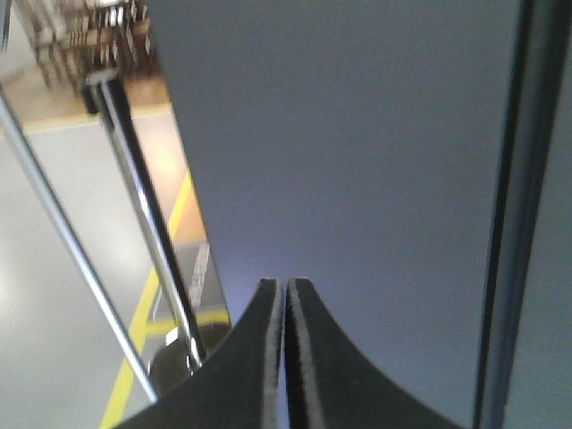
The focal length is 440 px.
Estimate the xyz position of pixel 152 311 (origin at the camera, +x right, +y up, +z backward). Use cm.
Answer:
(-48.4, -39.4, -155.9)

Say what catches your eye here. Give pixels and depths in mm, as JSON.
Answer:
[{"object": "door", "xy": [357, 152], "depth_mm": 511}]

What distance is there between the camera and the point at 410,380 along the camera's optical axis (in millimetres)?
698

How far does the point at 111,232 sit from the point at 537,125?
1.993 meters

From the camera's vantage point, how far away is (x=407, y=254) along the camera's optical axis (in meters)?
0.583

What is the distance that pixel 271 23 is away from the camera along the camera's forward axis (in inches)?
17.36

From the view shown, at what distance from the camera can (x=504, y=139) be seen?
1.673ft

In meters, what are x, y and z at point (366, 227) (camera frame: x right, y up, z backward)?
(0.098, -0.035, -0.561)

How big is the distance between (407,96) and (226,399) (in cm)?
46.2

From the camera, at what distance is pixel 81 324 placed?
157.5 centimetres

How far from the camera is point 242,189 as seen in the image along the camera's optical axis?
0.531m

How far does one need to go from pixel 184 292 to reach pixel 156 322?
49.7 cm

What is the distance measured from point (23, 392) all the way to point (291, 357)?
63.26 inches

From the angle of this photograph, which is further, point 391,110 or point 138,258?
point 138,258

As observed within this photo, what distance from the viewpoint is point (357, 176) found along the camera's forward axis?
0.526 meters

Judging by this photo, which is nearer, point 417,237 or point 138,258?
point 417,237

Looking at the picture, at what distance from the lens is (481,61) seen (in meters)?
0.466

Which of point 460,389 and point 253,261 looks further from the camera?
point 460,389
